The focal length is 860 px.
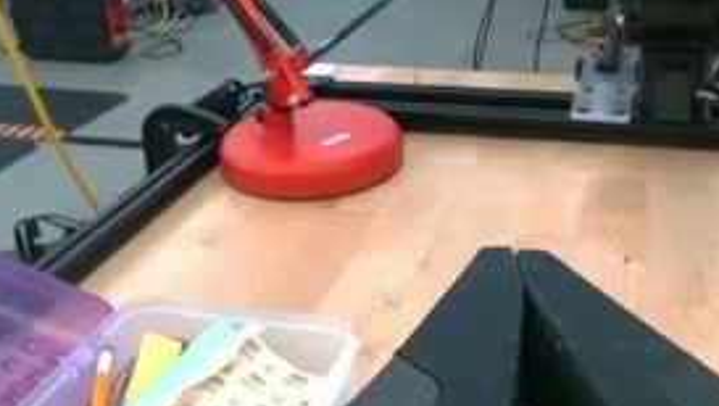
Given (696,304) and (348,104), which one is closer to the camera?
(696,304)

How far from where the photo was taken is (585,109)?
0.733 m

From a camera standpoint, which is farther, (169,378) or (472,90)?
(472,90)

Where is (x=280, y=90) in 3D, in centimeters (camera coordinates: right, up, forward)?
(-6.1, 9.0, 68.4)

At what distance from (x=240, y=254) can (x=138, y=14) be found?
439.5cm

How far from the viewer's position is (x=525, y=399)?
0.091 metres

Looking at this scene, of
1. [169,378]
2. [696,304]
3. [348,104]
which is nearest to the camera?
[169,378]

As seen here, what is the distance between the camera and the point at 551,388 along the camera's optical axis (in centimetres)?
8.4

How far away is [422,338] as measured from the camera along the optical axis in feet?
0.263

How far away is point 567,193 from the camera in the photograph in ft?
2.071

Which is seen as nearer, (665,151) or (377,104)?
(665,151)

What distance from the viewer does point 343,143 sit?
0.683m

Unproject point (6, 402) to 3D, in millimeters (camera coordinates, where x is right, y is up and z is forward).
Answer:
(-174, -98, 448)

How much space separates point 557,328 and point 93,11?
4.303m

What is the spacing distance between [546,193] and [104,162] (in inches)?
103.91

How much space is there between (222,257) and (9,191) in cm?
253.8

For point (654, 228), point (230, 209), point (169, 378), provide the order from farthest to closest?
point (230, 209), point (654, 228), point (169, 378)

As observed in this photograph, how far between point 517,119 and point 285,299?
0.988ft

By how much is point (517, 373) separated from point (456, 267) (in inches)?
18.80

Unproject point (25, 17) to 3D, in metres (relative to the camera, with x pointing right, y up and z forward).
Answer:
(-1.591, 0.895, 4.185)

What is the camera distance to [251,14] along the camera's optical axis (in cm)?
69.1

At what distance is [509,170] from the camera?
2.226ft

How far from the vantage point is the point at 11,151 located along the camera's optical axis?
3214mm
